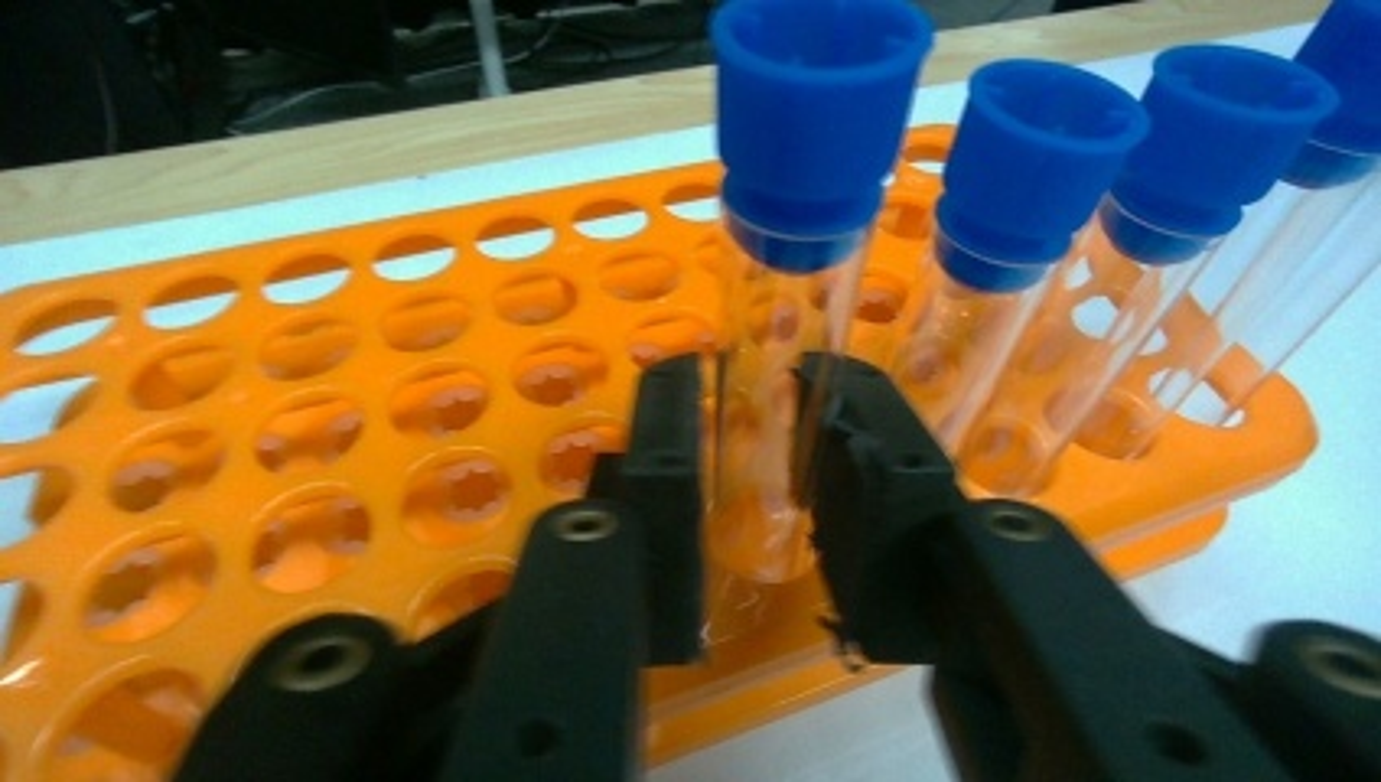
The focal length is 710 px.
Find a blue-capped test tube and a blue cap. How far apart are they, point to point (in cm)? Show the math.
Blue-capped test tube: pixel (1053, 122), depth ≈ 6.7 cm
Blue cap: pixel (819, 57), depth ≈ 5.7 cm
Offset across the image ≈ 2.4 cm
Depth offset = 6.7 - 5.7 = 1.0 cm
Distance = sqrt(offset across the image^2 + depth offset^2) = sqrt(2.4^2 + 1.0^2) = 2.6 cm
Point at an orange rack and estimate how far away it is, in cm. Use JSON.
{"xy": [307, 408], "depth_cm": 12.9}
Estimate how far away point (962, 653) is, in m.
0.068
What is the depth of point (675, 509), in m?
0.077
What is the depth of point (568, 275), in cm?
15.3
